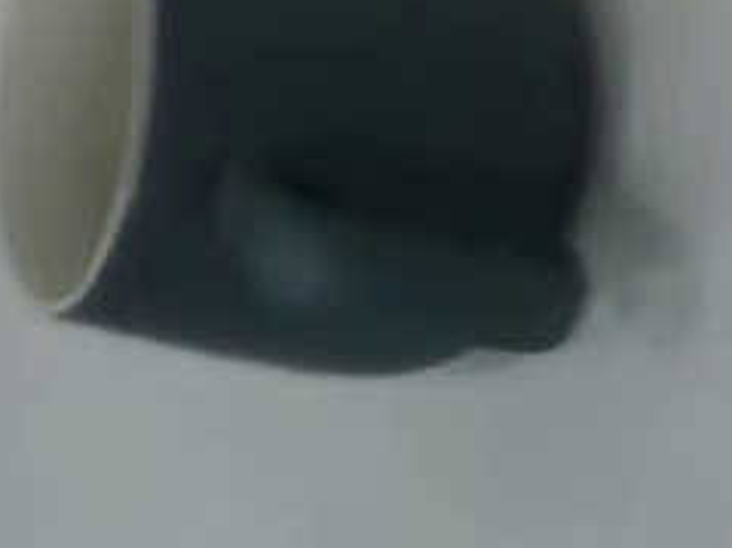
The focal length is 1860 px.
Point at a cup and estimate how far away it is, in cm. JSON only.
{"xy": [298, 75], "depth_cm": 29.6}
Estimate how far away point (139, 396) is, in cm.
51.7
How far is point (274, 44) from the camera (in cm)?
29.4
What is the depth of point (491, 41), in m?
0.317
